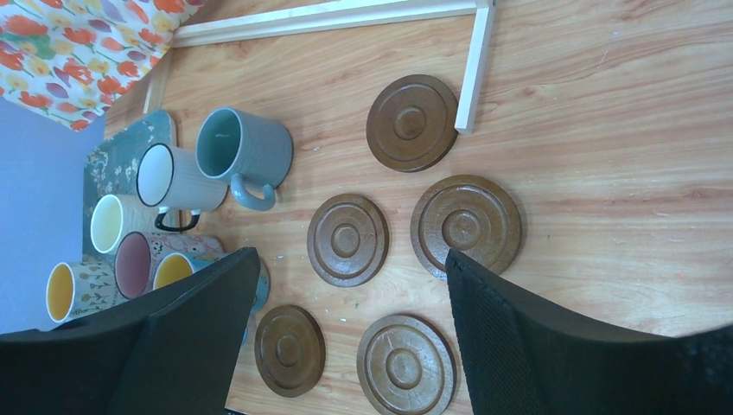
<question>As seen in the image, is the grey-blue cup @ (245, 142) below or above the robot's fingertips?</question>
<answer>above</answer>
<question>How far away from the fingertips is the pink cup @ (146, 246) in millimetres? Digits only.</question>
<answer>416</answer>
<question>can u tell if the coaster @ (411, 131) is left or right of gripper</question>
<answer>right</answer>
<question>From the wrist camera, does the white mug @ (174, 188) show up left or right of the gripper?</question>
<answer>left</answer>
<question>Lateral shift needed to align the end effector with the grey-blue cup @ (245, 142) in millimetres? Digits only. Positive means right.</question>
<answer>-135</answer>
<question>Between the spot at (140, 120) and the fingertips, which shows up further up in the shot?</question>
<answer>the spot at (140, 120)</answer>
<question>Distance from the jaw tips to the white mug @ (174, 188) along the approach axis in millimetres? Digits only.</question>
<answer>252</answer>
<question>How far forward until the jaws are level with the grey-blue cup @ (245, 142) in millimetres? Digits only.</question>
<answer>263</answer>
